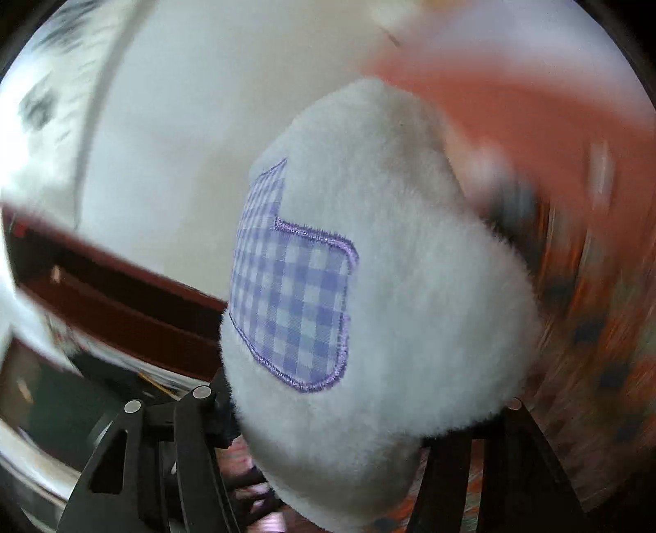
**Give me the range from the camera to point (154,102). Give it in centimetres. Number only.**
51.2

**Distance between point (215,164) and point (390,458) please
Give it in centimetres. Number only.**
84.3

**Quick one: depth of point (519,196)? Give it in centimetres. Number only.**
12.8

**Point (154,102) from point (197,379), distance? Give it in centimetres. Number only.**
174.2

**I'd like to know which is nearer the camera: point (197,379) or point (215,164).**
point (215,164)

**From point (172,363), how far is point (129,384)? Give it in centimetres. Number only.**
55.6

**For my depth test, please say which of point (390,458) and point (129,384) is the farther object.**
point (129,384)

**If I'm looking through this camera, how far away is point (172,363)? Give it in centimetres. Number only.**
154.3

